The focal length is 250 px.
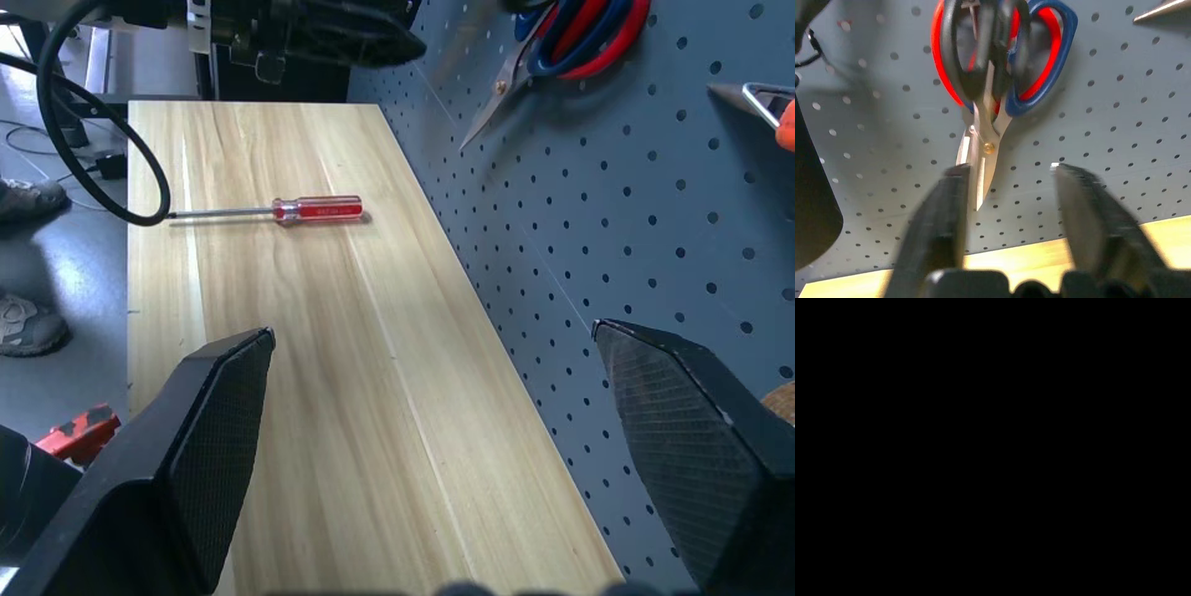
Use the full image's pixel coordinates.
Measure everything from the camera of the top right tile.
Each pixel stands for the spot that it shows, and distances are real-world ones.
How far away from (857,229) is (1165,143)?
13.85 inches

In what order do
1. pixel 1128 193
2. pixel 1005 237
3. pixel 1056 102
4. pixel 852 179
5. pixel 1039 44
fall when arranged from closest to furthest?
pixel 1039 44 → pixel 1056 102 → pixel 852 179 → pixel 1128 193 → pixel 1005 237

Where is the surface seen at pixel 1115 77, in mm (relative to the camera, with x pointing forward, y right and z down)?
(195, 99, -59)

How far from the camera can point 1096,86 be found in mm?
198

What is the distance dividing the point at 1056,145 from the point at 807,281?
39.8 centimetres

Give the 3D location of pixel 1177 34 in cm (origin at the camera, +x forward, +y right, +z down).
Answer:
(17.8, 13.7, -8.7)

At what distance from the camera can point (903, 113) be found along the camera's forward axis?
202 millimetres

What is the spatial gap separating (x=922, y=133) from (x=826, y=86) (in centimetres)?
8.0

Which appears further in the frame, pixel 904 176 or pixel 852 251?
pixel 852 251

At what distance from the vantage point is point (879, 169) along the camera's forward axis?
0.236m

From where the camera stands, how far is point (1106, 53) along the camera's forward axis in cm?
18.3

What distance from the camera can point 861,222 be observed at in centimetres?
28.0

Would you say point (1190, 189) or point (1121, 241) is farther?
point (1190, 189)

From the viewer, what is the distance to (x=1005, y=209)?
0.915 ft

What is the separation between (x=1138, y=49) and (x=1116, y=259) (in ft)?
0.569

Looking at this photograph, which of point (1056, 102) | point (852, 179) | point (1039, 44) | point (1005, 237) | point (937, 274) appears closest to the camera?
point (937, 274)

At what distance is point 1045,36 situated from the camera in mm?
173

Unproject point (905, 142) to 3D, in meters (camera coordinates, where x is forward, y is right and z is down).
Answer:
(0.219, -0.079, -0.008)

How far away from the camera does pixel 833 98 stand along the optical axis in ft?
0.628

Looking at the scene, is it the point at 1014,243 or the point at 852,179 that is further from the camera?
the point at 1014,243

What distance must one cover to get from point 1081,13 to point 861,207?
0.912ft

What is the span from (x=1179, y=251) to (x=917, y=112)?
0.319m

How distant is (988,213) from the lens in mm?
281
